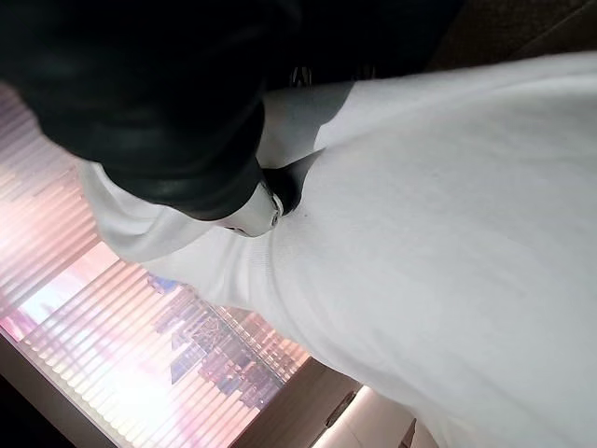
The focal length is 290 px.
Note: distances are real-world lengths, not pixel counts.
- The point at (x=319, y=273) from the point at (x=311, y=104), distance?
- That's roughly 0.053 m.
- What depth would a depth sensor at the camera report for the point at (x=319, y=273)?
- About 0.098 m from the camera.
- Does the point at (x=347, y=170) fall at a range of less than 0.04 m from the camera?
- no
